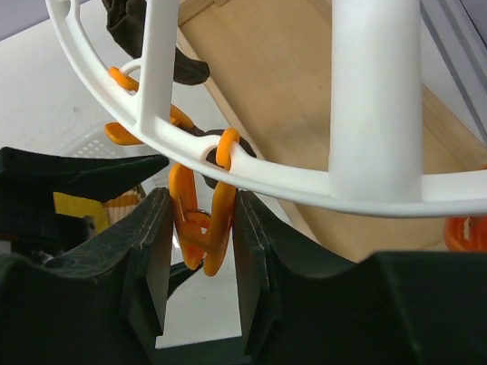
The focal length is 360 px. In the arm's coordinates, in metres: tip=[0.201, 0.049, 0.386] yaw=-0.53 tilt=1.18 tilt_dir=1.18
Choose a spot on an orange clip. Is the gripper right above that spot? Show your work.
Orange clip: pixel (197, 243)
Going straight down, the gripper lands at: (197, 192)
Error right in the picture ≈ 0.001 m
Error up in the picture ≈ -0.021 m
Picture right, in the arm's axes = (cos(yaw), sin(yaw)) = (cos(-0.53), sin(-0.53)) = (0.863, -0.506)
Picture up, in the arm's axes = (-sin(yaw), cos(yaw)) = (0.506, 0.863)
Move = error right × picture right + error up × picture up = 0.001 × (0.863, -0.506) + (-0.021) × (0.506, 0.863) = (-0.010, -0.019) m
Goal = tip + move = (0.201, 0.049) + (-0.010, -0.019) = (0.191, 0.030) m
Distance to move = √((-0.010)² + (-0.019)²) = 0.021 m
Lined up (within 0.02 m)? 0.021 ≥ 0.02, so no
